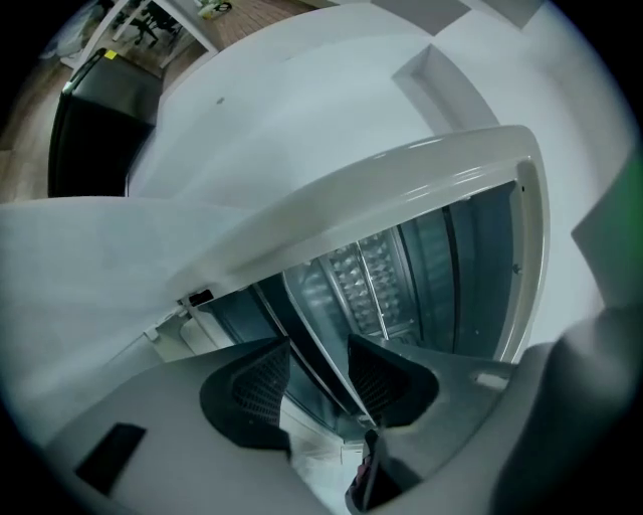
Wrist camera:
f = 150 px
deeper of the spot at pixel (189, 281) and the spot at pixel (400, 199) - the spot at pixel (189, 281)
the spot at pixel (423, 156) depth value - 4.1 cm
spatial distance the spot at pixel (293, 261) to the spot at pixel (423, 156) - 6.3 cm
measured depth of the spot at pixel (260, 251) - 6.0 cm
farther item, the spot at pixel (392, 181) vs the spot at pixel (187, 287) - the spot at pixel (187, 287)
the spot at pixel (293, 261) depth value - 6.3 cm
